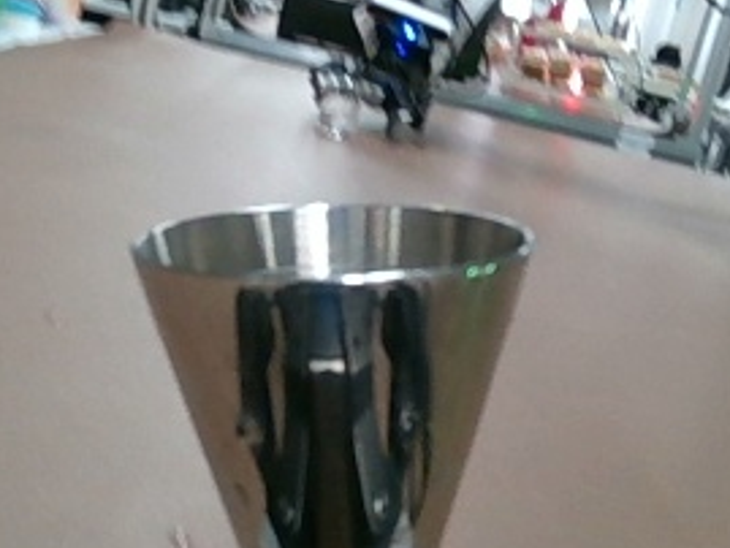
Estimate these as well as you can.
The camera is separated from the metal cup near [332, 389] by 107 mm.
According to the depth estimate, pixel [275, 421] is 110 mm from the camera.
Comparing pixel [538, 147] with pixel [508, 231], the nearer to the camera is pixel [508, 231].
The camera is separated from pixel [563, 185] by 1216 mm.
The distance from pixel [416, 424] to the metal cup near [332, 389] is 11 mm.
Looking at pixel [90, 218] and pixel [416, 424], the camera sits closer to pixel [416, 424].
